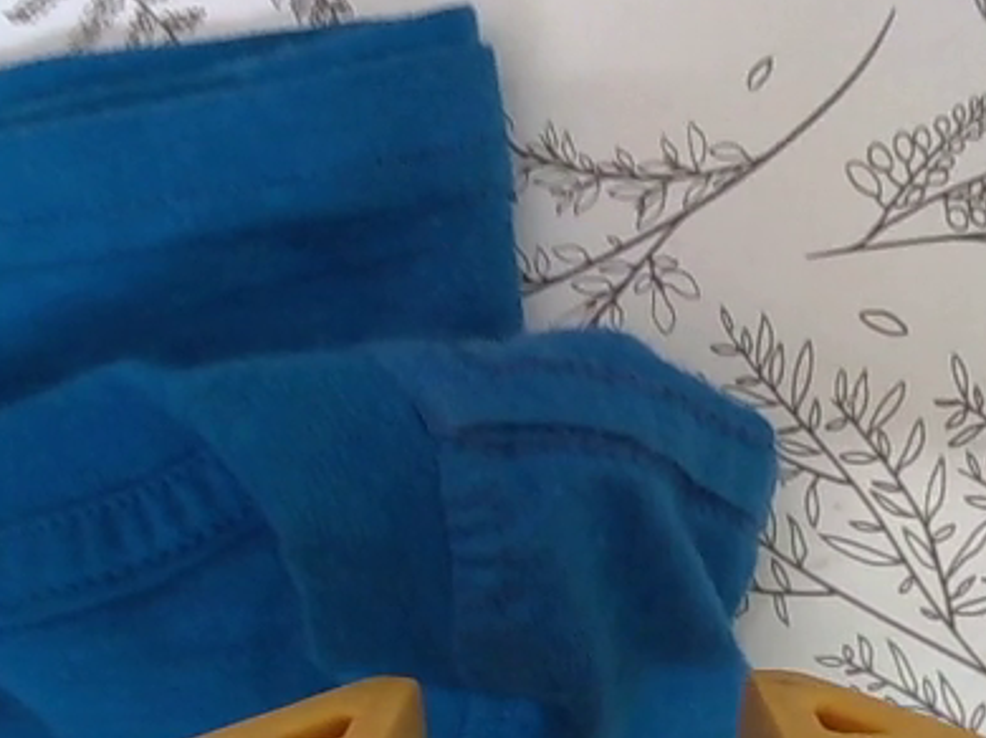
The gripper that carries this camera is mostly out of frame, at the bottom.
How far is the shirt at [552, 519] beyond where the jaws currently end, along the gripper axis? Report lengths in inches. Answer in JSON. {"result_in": 0.7}
